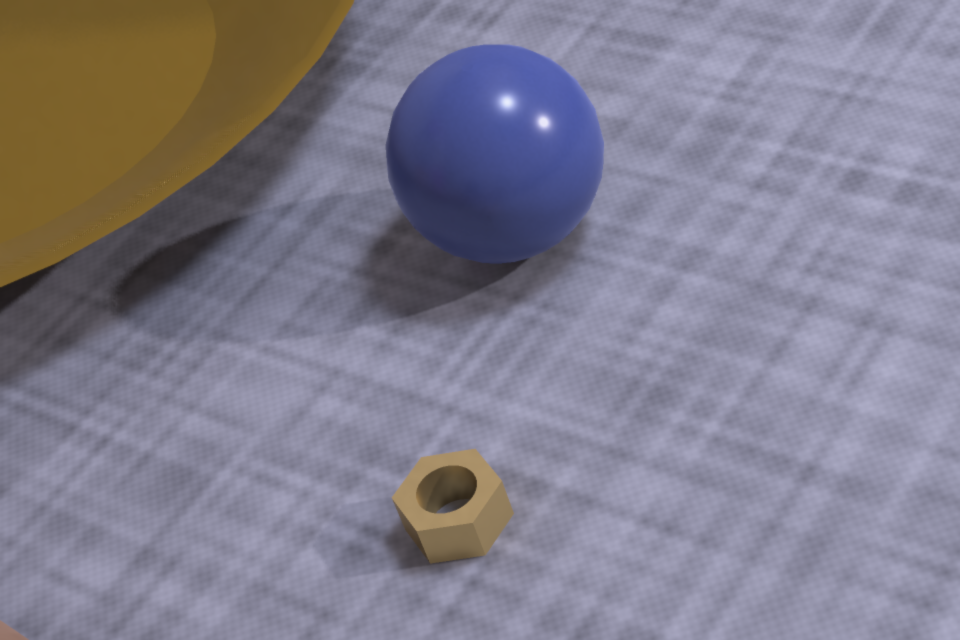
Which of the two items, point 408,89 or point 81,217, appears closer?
point 408,89

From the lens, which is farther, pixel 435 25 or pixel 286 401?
pixel 435 25

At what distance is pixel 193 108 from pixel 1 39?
7.0 centimetres

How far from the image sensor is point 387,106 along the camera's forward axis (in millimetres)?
417

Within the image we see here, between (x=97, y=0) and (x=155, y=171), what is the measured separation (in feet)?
0.275

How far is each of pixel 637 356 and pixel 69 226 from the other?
125mm

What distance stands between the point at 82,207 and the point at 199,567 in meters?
0.104

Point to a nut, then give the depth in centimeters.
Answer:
[447,487], 32.8 centimeters

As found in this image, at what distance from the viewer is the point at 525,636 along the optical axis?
0.307 m

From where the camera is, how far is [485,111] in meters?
0.344

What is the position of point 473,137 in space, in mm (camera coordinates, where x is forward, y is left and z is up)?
(343, 1, 32)

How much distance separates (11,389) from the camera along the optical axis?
1.250 ft

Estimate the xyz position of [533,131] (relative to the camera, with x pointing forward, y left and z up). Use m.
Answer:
(0.344, -0.009, 0.033)

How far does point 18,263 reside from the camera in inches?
14.85

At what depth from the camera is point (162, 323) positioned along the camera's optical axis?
15.12 inches

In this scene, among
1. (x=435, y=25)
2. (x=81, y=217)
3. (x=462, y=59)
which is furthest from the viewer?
(x=435, y=25)

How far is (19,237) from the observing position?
1.339 feet

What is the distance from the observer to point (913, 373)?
0.326 metres
